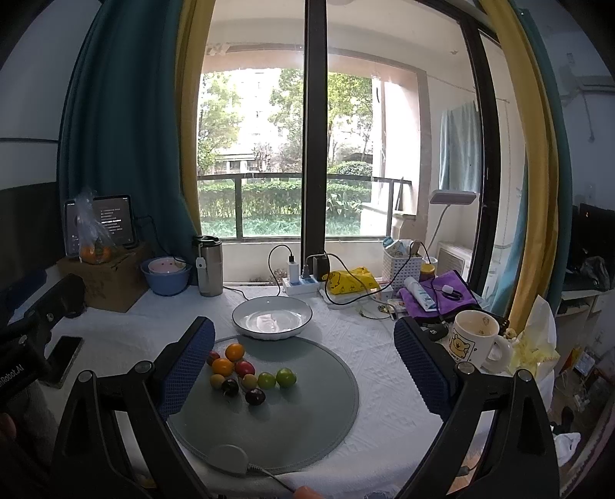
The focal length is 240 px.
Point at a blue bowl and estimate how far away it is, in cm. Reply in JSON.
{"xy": [165, 285], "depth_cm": 57.4}
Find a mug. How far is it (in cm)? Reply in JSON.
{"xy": [472, 336], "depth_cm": 30.6}
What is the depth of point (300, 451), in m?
0.217
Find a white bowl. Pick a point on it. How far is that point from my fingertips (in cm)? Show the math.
Where the fingertips would meet: at (305, 315), depth ≈ 12.9 cm
White bowl: at (263, 318), depth ≈ 53.3 cm
Ahead = object depth - fingertip depth = 53.3 - 12.9 = 40.4 cm
Right of the fingertips ≈ -9.4 cm
Down from the fingertips ≈ 12.1 cm
Straight-line distance = √(ahead² + right² + down²) = √(40.4² + (-9.4)² + 12.1²) = 43.2 cm
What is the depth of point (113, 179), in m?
0.557
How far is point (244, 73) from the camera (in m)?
1.404
